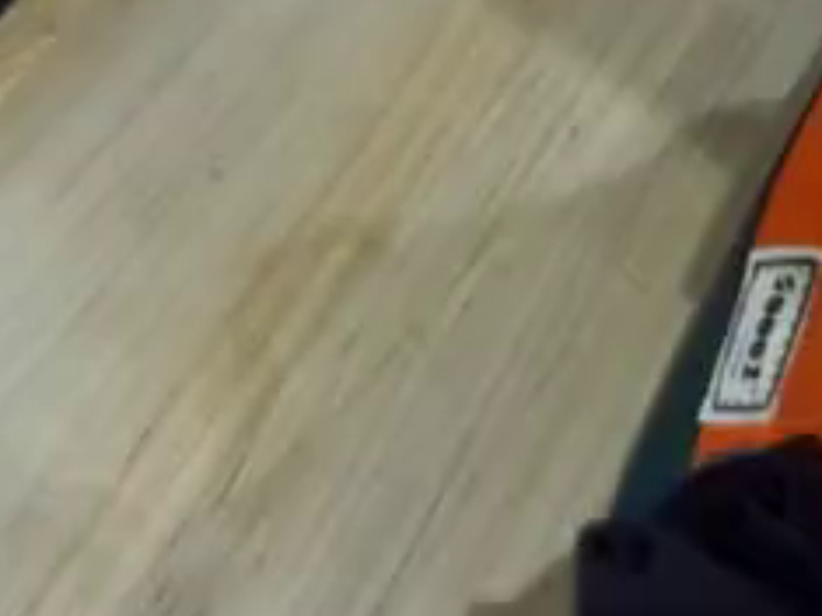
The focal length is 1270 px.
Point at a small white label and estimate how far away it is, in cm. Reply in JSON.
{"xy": [788, 264], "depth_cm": 20.9}
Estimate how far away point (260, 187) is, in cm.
28.7
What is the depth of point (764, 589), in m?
0.153
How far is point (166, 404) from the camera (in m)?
0.271
